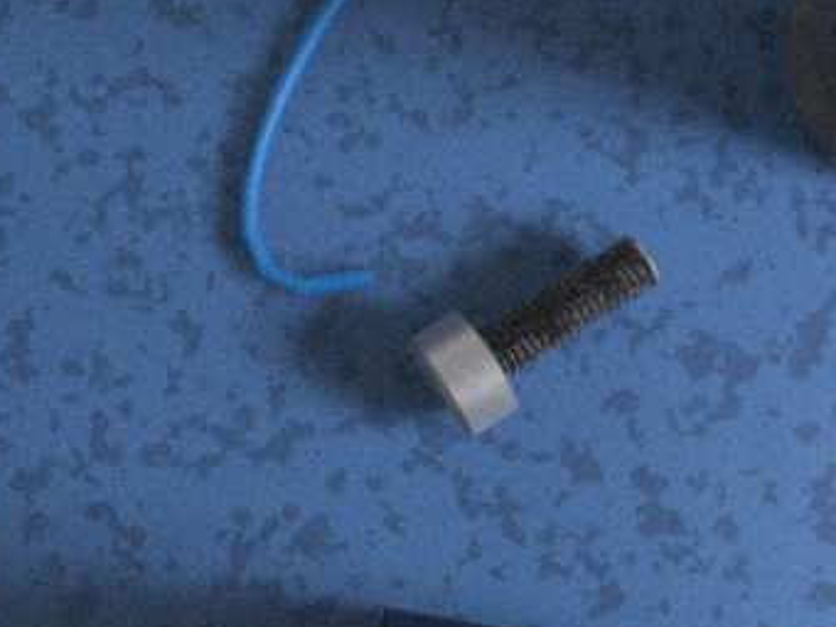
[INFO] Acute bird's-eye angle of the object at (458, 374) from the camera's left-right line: 33 degrees
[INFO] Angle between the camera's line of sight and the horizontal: 85 degrees
